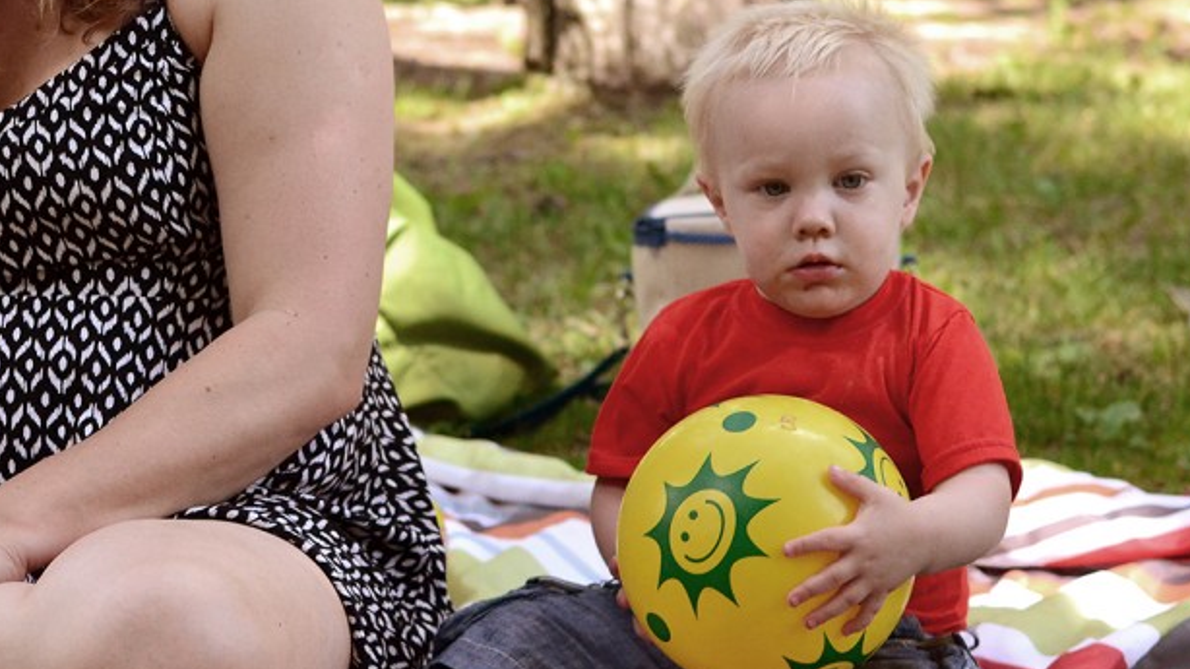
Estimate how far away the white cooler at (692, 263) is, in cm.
414.5
